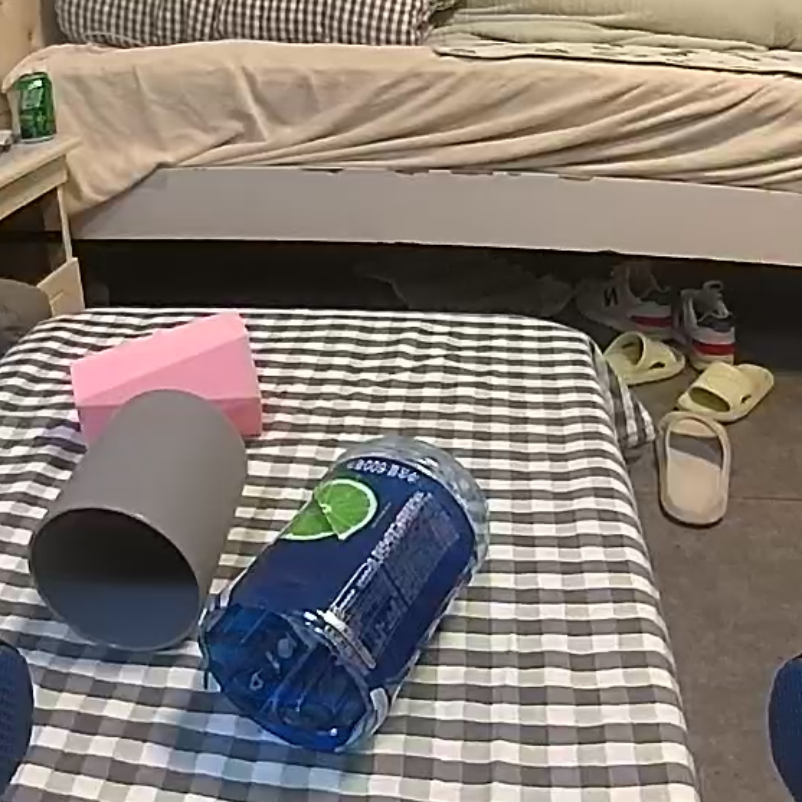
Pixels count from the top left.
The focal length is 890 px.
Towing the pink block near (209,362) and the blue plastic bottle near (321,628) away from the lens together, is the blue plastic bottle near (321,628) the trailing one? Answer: yes
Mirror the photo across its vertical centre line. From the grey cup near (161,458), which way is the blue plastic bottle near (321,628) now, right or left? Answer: left
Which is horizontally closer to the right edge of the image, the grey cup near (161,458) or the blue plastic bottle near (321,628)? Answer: the blue plastic bottle
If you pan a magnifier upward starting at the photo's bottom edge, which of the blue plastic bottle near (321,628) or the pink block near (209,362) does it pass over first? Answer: the blue plastic bottle
